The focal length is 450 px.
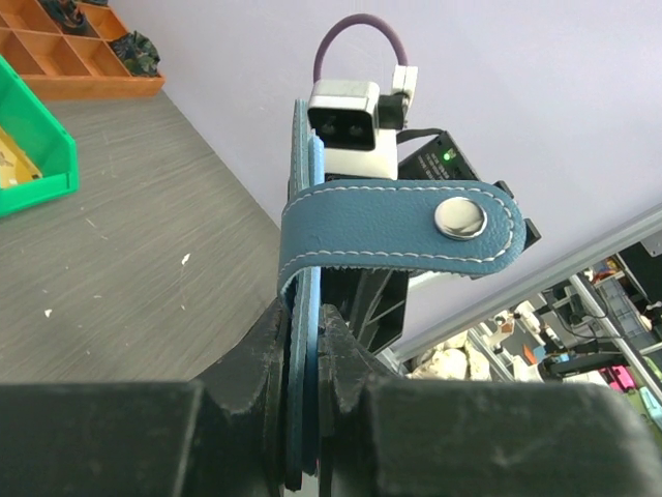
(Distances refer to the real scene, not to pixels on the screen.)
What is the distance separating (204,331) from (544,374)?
1.194 meters

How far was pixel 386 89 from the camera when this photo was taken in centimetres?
80.8

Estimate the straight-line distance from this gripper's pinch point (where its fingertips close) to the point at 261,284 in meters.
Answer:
0.666

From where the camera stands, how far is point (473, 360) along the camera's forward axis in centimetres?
104.4

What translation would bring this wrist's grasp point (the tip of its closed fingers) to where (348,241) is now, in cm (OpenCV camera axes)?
(1.4, -2.0, -5.4)

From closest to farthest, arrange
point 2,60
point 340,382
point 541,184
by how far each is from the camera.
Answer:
point 340,382 → point 2,60 → point 541,184

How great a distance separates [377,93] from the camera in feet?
0.888

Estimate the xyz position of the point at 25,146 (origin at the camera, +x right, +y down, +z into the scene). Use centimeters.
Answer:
(-39.8, -13.3, 55.7)

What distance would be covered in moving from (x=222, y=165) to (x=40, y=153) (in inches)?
15.67

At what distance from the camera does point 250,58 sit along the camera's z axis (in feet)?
2.799

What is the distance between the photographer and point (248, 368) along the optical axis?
8.5 centimetres

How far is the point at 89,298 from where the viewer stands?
53.1 centimetres

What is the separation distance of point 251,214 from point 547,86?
572mm

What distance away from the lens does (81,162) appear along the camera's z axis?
25.04 inches

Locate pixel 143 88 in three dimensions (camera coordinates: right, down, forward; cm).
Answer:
(-35.0, -29.8, 81.2)

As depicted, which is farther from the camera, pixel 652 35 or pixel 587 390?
pixel 652 35

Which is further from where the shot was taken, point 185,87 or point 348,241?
point 185,87

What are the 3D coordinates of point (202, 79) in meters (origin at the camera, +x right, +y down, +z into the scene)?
(-0.262, -0.344, 0.893)

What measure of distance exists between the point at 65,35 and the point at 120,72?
9.7 centimetres

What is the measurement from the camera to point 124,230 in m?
0.630

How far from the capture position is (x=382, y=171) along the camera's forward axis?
0.992ft

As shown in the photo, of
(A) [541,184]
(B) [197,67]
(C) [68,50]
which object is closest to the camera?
(C) [68,50]

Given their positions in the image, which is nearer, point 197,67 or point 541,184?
point 541,184

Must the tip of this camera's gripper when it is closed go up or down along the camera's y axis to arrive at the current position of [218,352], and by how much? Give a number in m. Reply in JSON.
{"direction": "down", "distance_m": 0.132}

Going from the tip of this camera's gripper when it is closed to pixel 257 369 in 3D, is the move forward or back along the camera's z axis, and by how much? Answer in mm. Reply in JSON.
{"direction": "back", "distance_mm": 65}

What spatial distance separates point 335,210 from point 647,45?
0.815 meters

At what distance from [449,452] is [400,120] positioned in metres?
0.266
